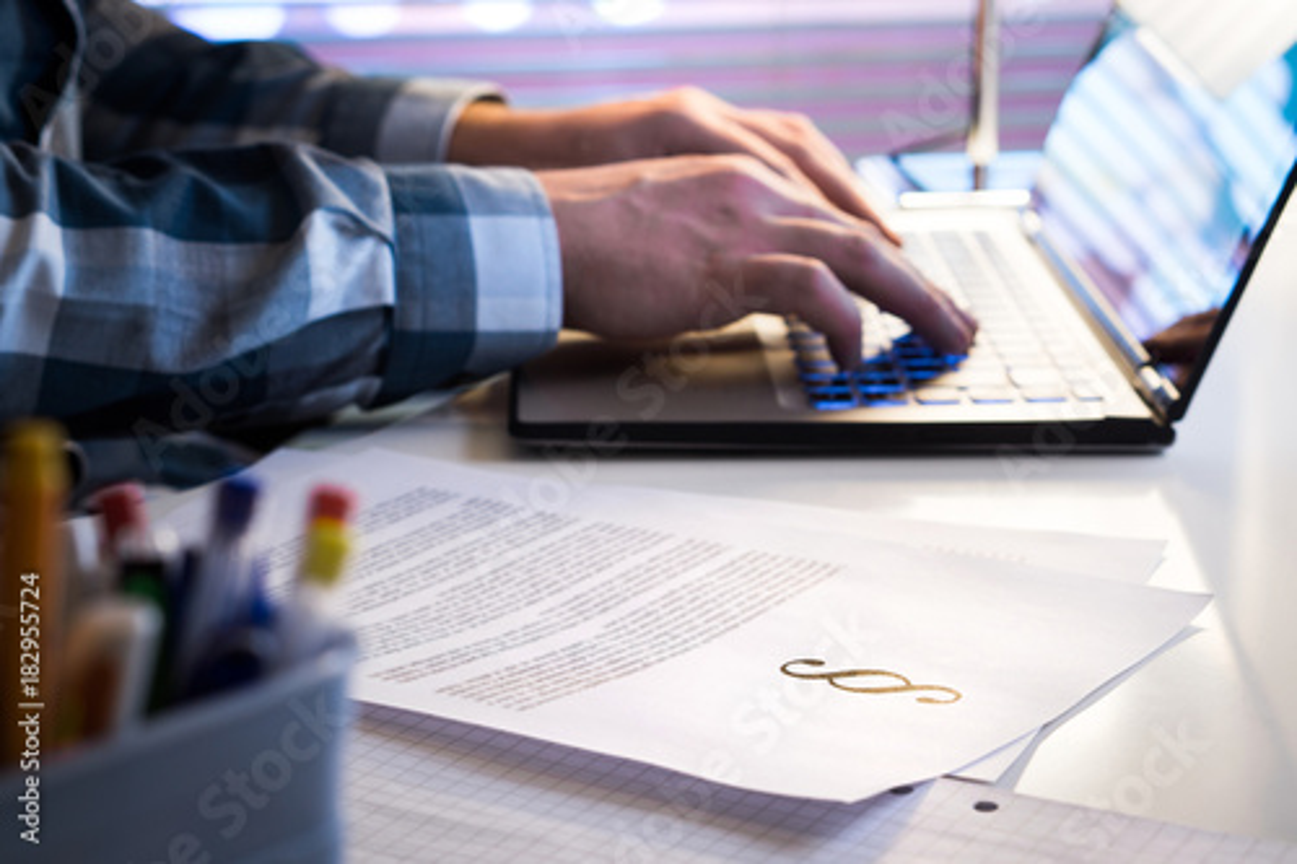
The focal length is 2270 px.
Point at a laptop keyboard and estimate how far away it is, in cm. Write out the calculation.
Position in the image: (945, 377)
Edge pixels: (795, 356), (1067, 330)
Size in the image = √((1067 - 795)² + (356 - 330)²) = 273 px
Real size ≈ 11.3 cm
Distance = focal length · real size / size in the image = 2270 · 11.3 / 273 = 94.0 cm
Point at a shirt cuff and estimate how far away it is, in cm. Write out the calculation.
Position in the image: (470, 276)
Edge pixels: (447, 385), (491, 169)
Size in the image = √((491 - 447)² + (385 - 169)²) = 220 px
Real size ≈ 8.6 cm
Distance = focal length · real size / size in the image = 2270 · 8.6 / 220 = 88.7 cm
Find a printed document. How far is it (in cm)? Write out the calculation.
Position in the image: (712, 631)
Edge pixels: (276, 569), (1147, 655)
Size in the image = √((1147 - 276)² + (655 - 569)²) = 875 px
Real size ≈ 27.0 cm
Distance = focal length · real size / size in the image = 2270 · 27.0 / 875 = 70.0 cm
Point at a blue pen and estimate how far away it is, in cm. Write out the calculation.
Position in the image: (216, 577)
Edge pixels: (185, 691), (247, 478)
Size in the image = √((247 - 185)² + (691 - 478)²) = 222 px
Real size ≈ 4.8 cm
Distance = focal length · real size / size in the image = 2270 · 4.8 / 222 = 49.1 cm
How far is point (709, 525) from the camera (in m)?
0.780
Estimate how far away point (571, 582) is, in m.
0.734
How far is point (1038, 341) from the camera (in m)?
0.956
